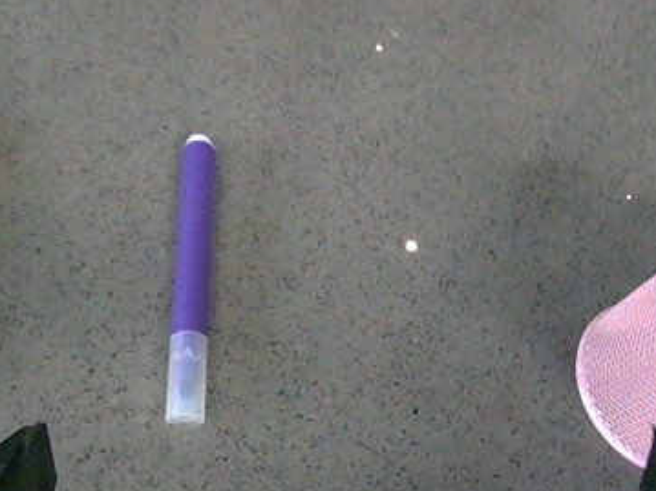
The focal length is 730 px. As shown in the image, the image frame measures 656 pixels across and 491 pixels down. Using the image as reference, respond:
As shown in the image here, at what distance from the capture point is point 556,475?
30.0cm

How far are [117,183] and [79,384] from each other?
0.317ft

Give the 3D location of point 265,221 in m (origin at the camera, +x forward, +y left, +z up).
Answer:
(0.334, 0.029, 0.010)

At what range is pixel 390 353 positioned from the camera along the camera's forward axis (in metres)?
0.31

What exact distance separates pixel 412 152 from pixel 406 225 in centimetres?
4.3

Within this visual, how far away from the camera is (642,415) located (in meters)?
0.28

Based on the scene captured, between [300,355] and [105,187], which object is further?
[105,187]

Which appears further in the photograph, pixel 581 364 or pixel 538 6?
pixel 538 6

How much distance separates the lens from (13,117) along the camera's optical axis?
336 millimetres

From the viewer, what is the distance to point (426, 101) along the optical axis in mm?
388

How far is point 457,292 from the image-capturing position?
33.4 centimetres

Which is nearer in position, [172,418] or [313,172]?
[172,418]

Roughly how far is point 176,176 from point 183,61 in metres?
0.07

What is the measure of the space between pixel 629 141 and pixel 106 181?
0.27m

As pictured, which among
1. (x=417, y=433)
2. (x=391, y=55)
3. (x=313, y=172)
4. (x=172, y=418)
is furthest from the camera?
(x=391, y=55)

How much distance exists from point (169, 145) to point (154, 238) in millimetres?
51

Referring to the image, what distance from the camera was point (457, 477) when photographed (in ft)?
0.96

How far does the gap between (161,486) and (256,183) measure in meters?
0.14

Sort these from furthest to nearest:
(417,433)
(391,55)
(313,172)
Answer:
1. (391,55)
2. (313,172)
3. (417,433)

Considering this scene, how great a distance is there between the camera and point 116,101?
1.151 feet

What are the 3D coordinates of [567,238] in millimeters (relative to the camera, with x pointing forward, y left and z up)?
(361, -115, 3)

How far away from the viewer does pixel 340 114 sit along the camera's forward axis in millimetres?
373

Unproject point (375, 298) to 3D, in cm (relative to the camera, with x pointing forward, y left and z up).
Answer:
(32.5, -2.1, -2.4)
